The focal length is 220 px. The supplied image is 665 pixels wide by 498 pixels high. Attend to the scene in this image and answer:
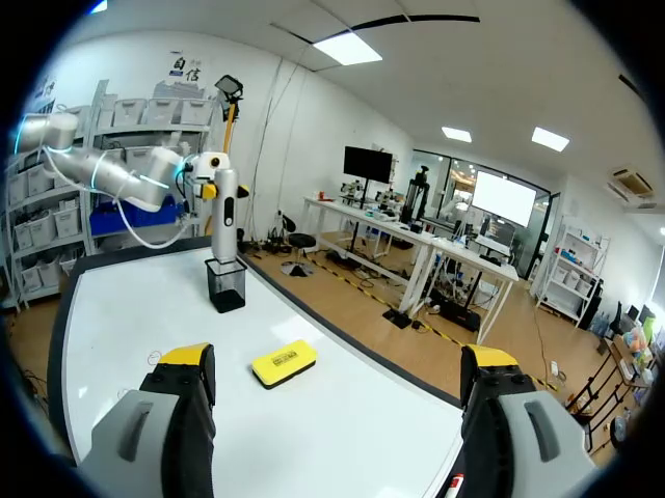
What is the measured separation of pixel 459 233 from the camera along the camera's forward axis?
8.054ft

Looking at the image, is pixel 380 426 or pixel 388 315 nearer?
pixel 380 426

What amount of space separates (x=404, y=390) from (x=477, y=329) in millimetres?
2008

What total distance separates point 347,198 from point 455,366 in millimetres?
2292

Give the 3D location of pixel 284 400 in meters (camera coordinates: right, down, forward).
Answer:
(-0.080, 0.220, 0.268)

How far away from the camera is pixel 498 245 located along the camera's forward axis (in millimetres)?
1605

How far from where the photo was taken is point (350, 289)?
2.23 meters

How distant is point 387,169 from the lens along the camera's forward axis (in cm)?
226.7

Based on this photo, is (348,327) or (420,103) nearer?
(348,327)

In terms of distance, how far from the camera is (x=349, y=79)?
252.2 centimetres

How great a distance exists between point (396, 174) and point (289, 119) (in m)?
3.40

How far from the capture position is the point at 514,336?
67.74 inches

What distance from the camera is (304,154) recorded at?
291.9cm

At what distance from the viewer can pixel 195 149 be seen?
5.685 feet

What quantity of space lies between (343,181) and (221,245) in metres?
3.62

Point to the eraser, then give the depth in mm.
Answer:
(283,363), 308 mm

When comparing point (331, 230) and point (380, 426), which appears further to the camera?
point (331, 230)

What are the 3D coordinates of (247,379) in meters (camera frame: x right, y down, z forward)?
(-0.144, 0.200, 0.287)
